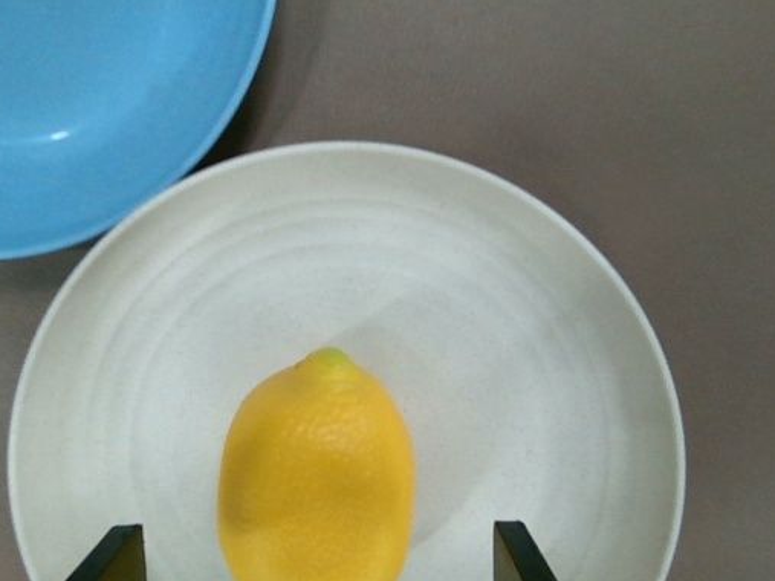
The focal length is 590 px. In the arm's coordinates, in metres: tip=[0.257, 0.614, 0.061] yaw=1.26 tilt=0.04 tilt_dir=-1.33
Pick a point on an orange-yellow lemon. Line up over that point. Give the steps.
Orange-yellow lemon: at (320, 490)
Going straight down, the gripper lands at: (320, 530)
Error right in the picture ≈ -0.001 m
Error up in the picture ≈ 0.011 m
Picture right, in the arm's axes = (cos(yaw), sin(yaw)) = (cos(1.26), sin(1.26)) = (0.306, 0.952)
Picture up, in the arm's axes = (-sin(yaw), cos(yaw)) = (-0.952, 0.306)
Move = error right × picture right + error up × picture up = -0.001 × (0.306, 0.952) + 0.011 × (-0.952, 0.306) = (-0.011, 0.002) m
New position = tip + move = (0.257, 0.614) + (-0.011, 0.002) = (0.246, 0.616) m
Length of the move = √((-0.011)² + 0.002²) = 0.011 m
Lined up before moving (within 0.02 m)? 0.011 < 0.02, so yes
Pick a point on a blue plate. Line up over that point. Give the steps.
Blue plate: at (32, 87)
Going straight down, the gripper lands at: (320, 530)
Error right in the picture ≈ -0.100 m
Error up in the picture ≈ 0.133 m
Picture right, in the arm's axes = (cos(yaw), sin(yaw)) = (cos(1.26), sin(1.26)) = (0.306, 0.952)
Picture up, in the arm's axes = (-sin(yaw), cos(yaw)) = (-0.952, 0.306)
Move = error right × picture right + error up × picture up = -0.100 × (0.306, 0.952) + 0.133 × (-0.952, 0.306) = (-0.157, -0.055) m
New position = tip + move = (0.257, 0.614) + (-0.157, -0.055) = (0.100, 0.559) m
Length of the move = √((-0.157)² + (-0.055)²) = 0.166 m
Lined up before moving (within 0.02 m)? 0.166 ≥ 0.02, so no
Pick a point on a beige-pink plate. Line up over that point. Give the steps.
Beige-pink plate: at (538, 347)
Going straight down, the gripper lands at: (320, 530)
Error right in the picture ≈ 0.072 m
Error up in the picture ≈ 0.042 m
Picture right, in the arm's axes = (cos(yaw), sin(yaw)) = (cos(1.26), sin(1.26)) = (0.306, 0.952)
Picture up, in the arm's axes = (-sin(yaw), cos(yaw)) = (-0.952, 0.306)
Move = error right × picture right + error up × picture up = 0.072 × (0.306, 0.952) + 0.042 × (-0.952, 0.306) = (-0.018, 0.081) m
New position = tip + move = (0.257, 0.614) + (-0.018, 0.081) = (0.239, 0.695) m
Length of the move = √((-0.018)² + 0.081²) = 0.083 m
Lined up before moving (within 0.02 m)? 0.083 ≥ 0.02, so no
